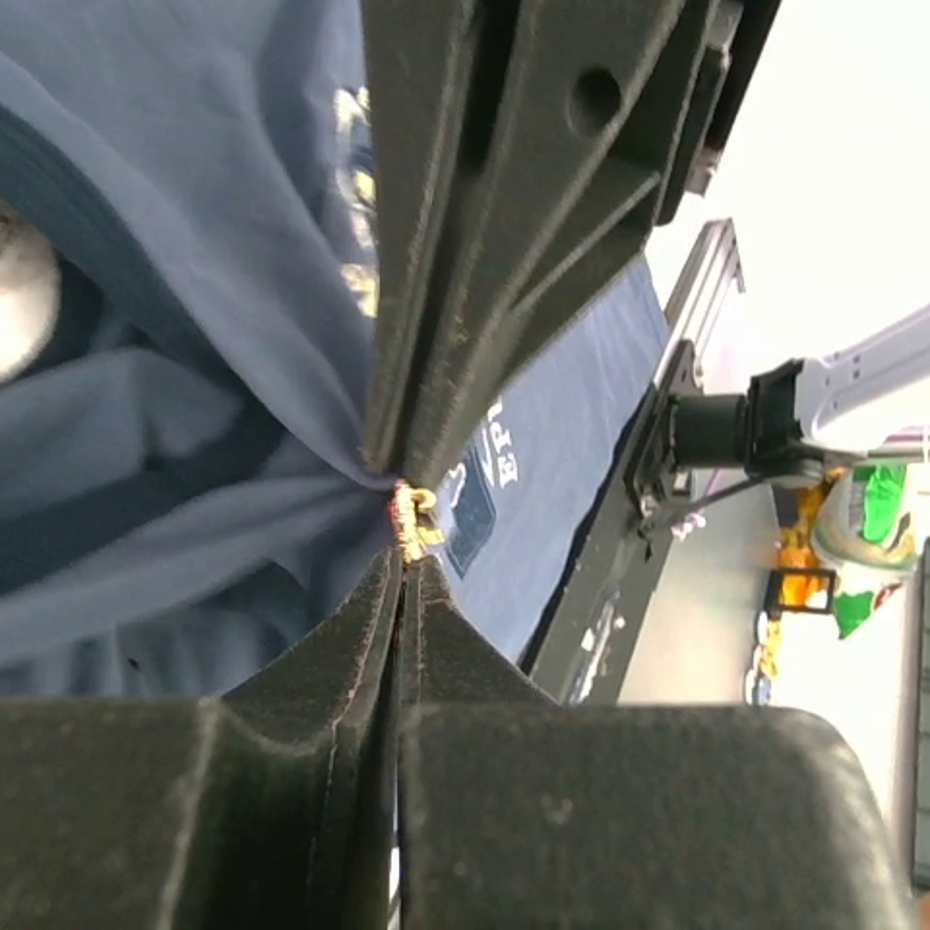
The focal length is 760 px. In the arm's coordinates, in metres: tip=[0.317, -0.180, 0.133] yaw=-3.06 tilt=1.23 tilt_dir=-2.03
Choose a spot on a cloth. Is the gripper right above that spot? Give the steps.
Cloth: pixel (208, 582)
Spot straight below the gripper: (268, 564)
Error right in the picture ≈ -0.011 m
Error up in the picture ≈ -0.003 m
Picture right, in the arm's axes = (cos(yaw), sin(yaw)) = (cos(-3.06), sin(-3.06)) = (-0.997, -0.082)
Picture up, in the arm's axes = (-sin(yaw), cos(yaw)) = (0.082, -0.997)
Move = error right × picture right + error up × picture up = -0.011 × (-0.997, -0.082) + (-0.003) × (0.082, -0.997) = (0.011, 0.004) m
New position = tip + move = (0.317, -0.180) + (0.011, 0.004) = (0.328, -0.176) m
Distance to move = √(0.011² + 0.004²) = 0.012 m
Lined up (within 0.02 m)? 0.012 < 0.02, so yes
